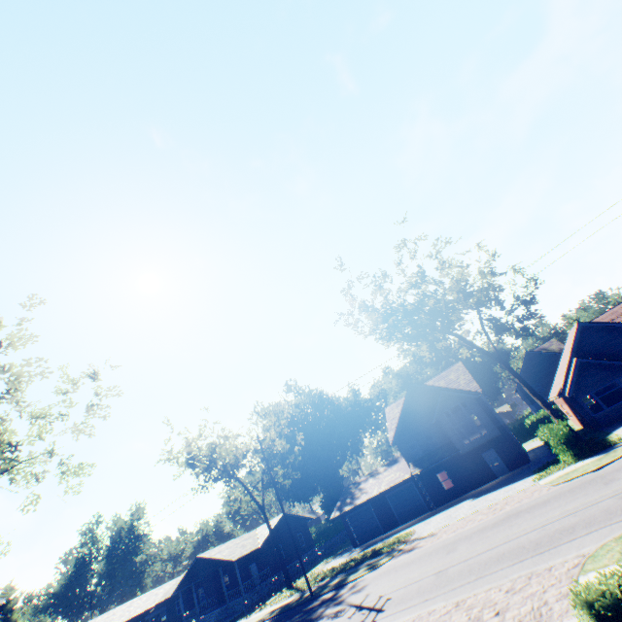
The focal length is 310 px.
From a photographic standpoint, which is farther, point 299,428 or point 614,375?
point 299,428

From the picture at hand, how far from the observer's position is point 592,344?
91.4ft

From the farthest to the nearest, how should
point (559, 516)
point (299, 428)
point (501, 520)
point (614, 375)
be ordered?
point (299, 428) > point (614, 375) > point (501, 520) > point (559, 516)

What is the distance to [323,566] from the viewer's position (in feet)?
109

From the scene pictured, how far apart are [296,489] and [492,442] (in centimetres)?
3739

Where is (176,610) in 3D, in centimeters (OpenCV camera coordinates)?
(-1883, 4194, 4350)

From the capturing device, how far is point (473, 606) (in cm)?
962

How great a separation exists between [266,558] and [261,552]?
92 cm

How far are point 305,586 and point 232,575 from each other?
778 inches

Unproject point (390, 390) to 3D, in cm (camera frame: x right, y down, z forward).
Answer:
(1886, 1886, 7406)

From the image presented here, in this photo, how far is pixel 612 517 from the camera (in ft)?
34.6

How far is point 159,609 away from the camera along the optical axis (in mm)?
47781

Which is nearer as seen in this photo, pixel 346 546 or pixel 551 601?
pixel 551 601

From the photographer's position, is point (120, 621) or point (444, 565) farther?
point (120, 621)

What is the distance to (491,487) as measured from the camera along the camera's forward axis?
1035 inches

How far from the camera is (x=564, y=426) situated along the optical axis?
20094 millimetres

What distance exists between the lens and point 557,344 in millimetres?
56438

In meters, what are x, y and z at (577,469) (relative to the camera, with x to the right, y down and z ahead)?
(15.04, 8.96, 17.53)

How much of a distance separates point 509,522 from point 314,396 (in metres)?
52.0

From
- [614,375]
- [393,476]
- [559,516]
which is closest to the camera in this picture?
[559,516]

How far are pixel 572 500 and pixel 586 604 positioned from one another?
9648 millimetres

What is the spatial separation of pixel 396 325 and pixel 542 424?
14.1 meters

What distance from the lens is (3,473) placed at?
18.7 m
